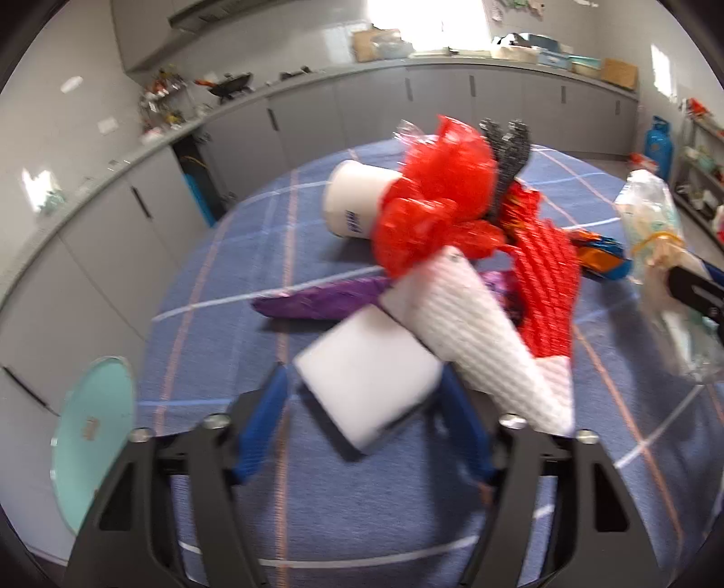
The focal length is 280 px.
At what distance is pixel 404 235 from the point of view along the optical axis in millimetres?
121

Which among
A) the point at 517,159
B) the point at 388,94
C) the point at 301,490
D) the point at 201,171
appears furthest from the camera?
the point at 201,171

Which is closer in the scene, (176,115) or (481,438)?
(481,438)

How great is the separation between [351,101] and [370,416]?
5.632 ft

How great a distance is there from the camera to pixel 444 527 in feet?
0.273

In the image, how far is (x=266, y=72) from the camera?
148.4 centimetres

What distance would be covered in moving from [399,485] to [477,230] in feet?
0.450

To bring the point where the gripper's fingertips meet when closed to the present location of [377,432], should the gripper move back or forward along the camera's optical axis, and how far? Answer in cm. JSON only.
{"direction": "back", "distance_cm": 2.7}

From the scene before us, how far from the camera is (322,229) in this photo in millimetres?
263

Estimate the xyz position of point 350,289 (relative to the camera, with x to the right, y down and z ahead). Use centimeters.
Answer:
(-0.7, -0.5, 15.9)

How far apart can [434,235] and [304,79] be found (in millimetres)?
1646

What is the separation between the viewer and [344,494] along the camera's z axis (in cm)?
10.2

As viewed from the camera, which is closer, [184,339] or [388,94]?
[184,339]

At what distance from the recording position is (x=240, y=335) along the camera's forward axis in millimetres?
182

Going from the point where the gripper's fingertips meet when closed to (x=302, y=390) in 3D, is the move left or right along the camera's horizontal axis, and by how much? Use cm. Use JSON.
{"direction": "left", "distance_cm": 3.3}

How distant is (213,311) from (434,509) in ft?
0.668

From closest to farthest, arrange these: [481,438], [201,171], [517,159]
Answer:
1. [481,438]
2. [517,159]
3. [201,171]

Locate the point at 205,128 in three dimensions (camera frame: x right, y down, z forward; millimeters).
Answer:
(-957, -1029, 1274)

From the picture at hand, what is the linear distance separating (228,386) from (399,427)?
104 mm

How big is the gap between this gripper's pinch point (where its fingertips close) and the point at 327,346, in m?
0.020

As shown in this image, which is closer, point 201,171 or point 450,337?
point 450,337

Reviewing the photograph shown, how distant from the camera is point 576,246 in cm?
16.4

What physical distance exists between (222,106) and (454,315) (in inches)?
70.95

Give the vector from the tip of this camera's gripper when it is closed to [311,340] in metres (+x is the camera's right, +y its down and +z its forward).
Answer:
(-0.031, -0.008, 0.041)

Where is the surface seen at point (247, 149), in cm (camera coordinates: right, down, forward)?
(-70.4, -91.4, 144.2)

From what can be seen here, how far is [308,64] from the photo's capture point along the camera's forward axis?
1.502m

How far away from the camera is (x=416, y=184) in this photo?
136 mm
